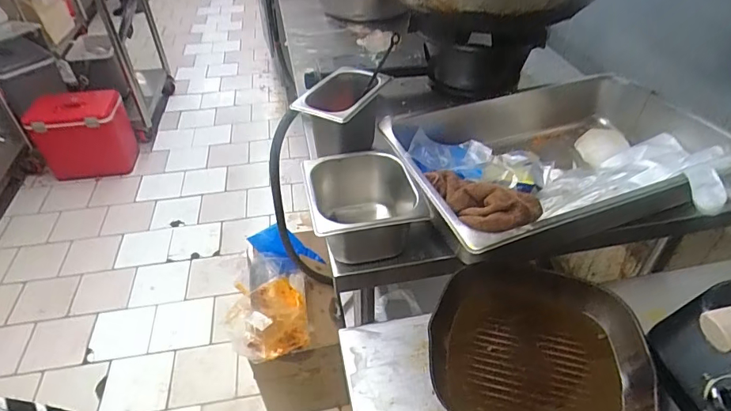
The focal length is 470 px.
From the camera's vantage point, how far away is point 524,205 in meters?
0.622

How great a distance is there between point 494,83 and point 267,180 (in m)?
1.509

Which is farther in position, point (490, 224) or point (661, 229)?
point (661, 229)

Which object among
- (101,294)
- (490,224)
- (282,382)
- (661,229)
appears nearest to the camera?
(490,224)

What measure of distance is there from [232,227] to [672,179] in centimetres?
174.1

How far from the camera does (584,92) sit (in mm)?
922

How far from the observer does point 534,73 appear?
123.5cm

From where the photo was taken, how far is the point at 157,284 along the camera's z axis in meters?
1.804

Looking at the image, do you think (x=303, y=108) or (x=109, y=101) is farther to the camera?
(x=109, y=101)

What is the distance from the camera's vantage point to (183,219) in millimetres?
2063

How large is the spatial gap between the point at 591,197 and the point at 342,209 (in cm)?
37.2

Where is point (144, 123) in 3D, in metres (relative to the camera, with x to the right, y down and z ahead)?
(-1.243, -0.460, 2.616)

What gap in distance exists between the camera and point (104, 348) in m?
1.688

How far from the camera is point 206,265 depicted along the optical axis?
1.857 meters

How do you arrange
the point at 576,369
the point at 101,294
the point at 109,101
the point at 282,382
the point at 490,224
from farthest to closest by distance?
the point at 109,101 > the point at 101,294 > the point at 282,382 > the point at 490,224 > the point at 576,369

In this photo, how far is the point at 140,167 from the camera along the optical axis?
261.4 cm

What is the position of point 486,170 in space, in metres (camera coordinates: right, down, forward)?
(0.190, -0.055, 0.727)

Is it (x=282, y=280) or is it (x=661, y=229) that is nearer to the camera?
(x=661, y=229)

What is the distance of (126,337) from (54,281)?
479mm

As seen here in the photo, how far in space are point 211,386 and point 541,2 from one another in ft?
4.737

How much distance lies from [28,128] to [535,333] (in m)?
2.382

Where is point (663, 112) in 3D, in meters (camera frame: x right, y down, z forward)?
(0.550, -0.172, 0.859)

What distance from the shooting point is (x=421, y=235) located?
710mm
